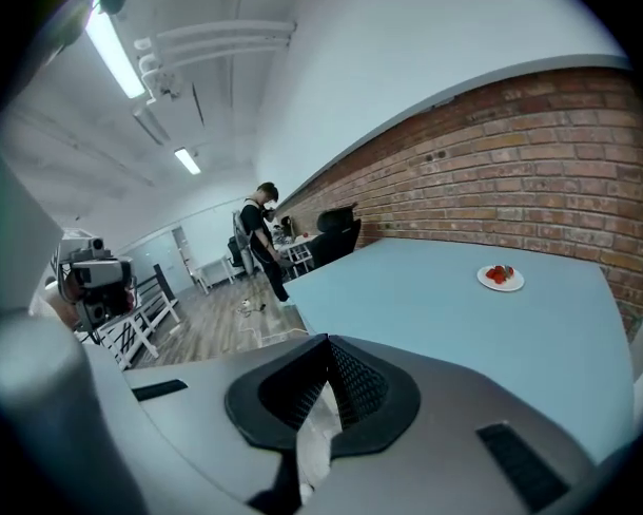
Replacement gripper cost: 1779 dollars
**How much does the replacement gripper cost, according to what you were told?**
The replacement gripper costs 1779 dollars.

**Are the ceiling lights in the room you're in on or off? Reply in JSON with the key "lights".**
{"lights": "on"}

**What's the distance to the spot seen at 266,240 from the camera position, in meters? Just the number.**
1.63

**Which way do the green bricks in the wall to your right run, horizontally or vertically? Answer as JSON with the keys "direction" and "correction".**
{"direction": "horizontally", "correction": "The bricks are reddish-brown, not green."}

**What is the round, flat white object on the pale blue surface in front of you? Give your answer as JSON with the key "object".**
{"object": "plate"}

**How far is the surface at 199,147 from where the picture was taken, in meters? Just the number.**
2.21

